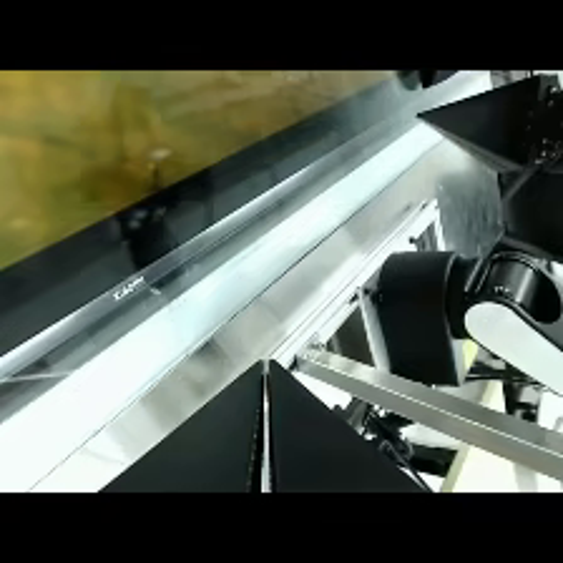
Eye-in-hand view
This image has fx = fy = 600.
distance camera to the point at column 426, row 164: 79.8 centimetres
camera-to-point at column 86, row 172 distance: 37.7 centimetres
farther from camera (the point at column 433, row 232 vs the point at column 335, row 348): the point at column 433, row 232
the point at column 343, row 373 distance to camera: 47.5 centimetres
